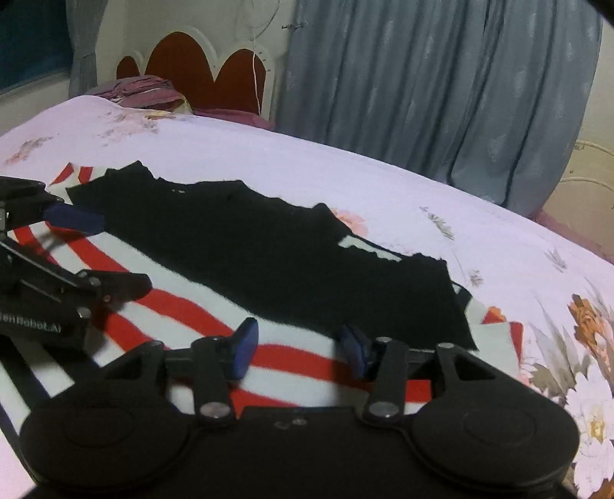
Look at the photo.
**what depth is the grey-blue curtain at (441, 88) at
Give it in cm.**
Its depth is about 104.2 cm.

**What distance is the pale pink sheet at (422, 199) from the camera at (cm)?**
Estimated at 34.9 cm.

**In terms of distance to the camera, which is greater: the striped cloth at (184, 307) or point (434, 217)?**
Point (434, 217) sits farther back.

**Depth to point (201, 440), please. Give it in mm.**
I'd estimate 46 mm.

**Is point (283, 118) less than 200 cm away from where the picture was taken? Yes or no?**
Yes

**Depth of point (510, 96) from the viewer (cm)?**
Its depth is about 79.7 cm.

